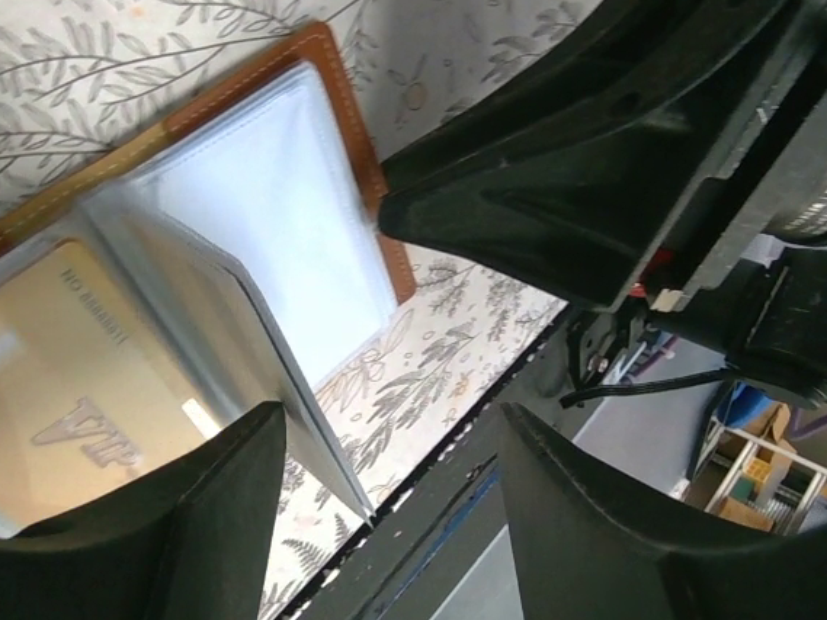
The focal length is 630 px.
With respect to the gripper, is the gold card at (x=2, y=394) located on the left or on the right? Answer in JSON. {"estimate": "left"}
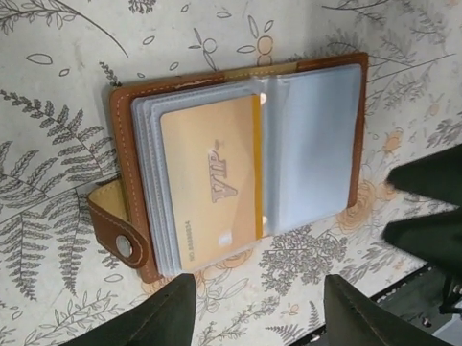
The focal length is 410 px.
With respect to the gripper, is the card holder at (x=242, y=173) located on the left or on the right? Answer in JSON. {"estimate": "left"}
